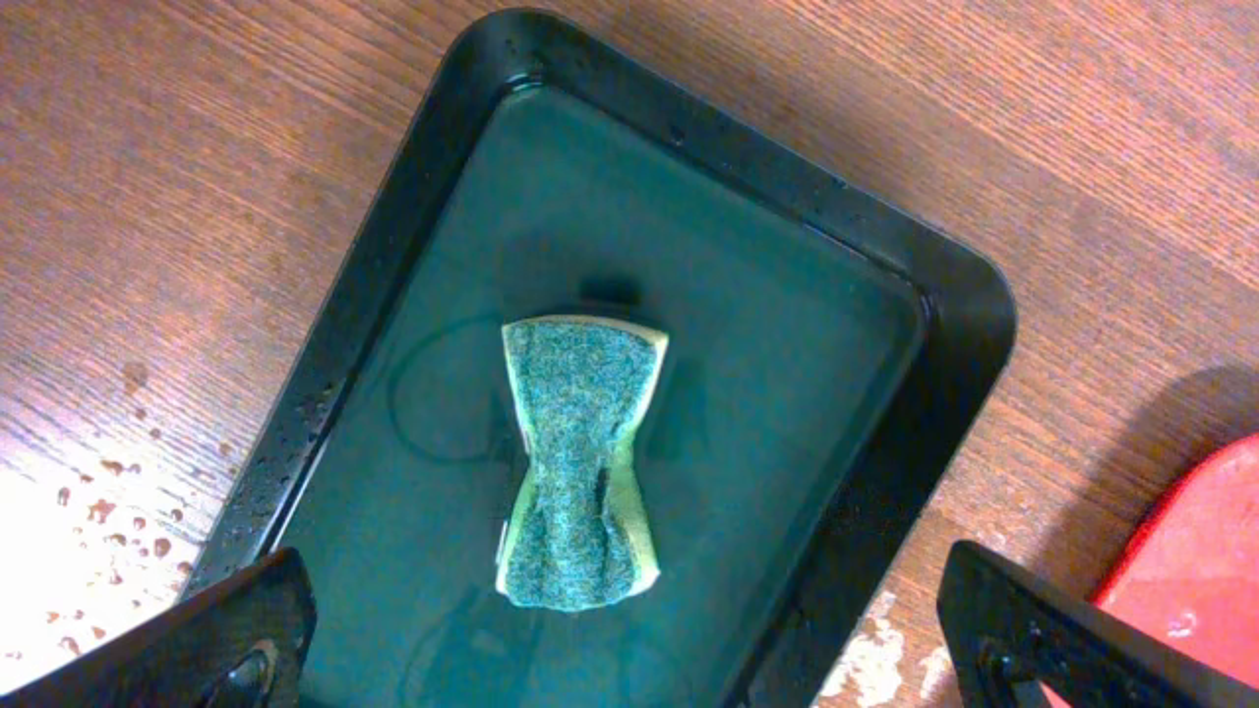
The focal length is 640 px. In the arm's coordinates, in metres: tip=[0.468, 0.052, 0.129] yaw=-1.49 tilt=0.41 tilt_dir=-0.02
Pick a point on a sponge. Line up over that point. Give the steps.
Sponge: pixel (583, 360)
Spot straight below the gripper: (612, 444)
Offset right in the picture ≈ -0.010 m
Offset up in the picture ≈ 0.027 m
Picture right, in the arm's axes = (cos(yaw), sin(yaw)) = (cos(-1.49), sin(-1.49)) = (0.081, -0.997)
Picture up, in the arm's axes = (-sin(yaw), cos(yaw)) = (0.997, 0.081)
Move = offset right × picture right + offset up × picture up = -0.010 × (0.081, -0.997) + 0.027 × (0.997, 0.081) = (0.026, 0.012) m
New position = tip + move = (0.468, 0.052) + (0.026, 0.012) = (0.494, 0.064) m
Distance to move = √(0.026² + 0.012²) = 0.029 m
Lined up already (within 0.02 m)? 0.029 ≥ 0.02, so no
